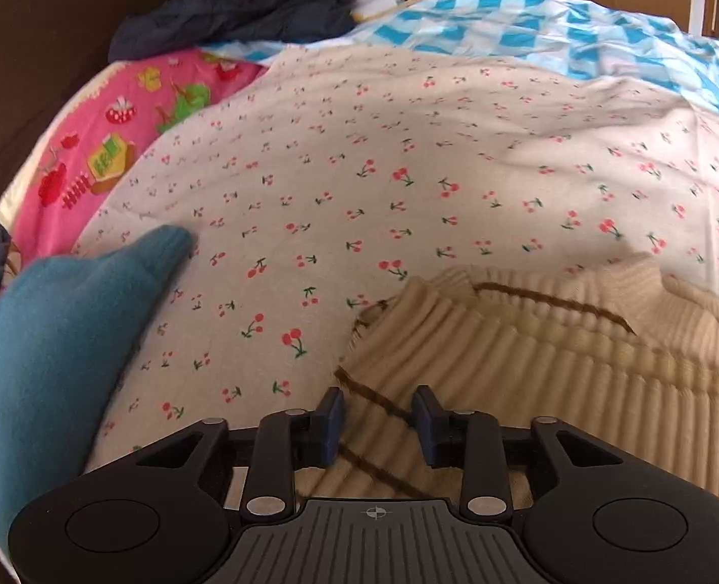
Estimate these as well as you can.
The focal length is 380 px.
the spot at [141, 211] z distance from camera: 34.7 centimetres
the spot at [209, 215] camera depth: 30.2 centimetres
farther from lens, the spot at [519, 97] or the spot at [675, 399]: the spot at [519, 97]
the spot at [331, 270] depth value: 23.9 centimetres
